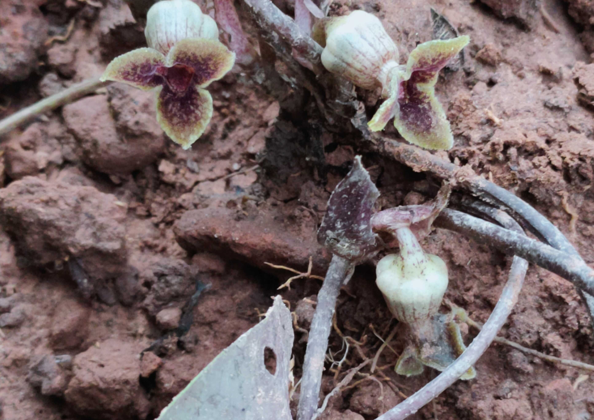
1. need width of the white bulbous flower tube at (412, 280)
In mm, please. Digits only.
10
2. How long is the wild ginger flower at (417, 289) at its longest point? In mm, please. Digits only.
24
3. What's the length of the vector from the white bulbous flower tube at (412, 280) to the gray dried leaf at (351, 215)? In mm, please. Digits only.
13
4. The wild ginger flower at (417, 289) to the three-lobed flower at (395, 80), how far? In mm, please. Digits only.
30
